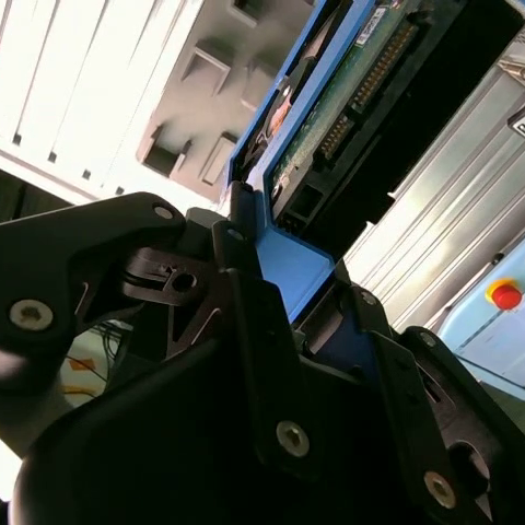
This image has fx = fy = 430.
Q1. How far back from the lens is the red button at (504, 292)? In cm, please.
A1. 48.8 cm.

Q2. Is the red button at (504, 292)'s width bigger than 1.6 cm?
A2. Yep.

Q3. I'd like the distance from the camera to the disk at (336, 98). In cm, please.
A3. 13.1 cm.

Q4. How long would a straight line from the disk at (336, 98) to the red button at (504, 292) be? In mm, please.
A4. 453 mm.

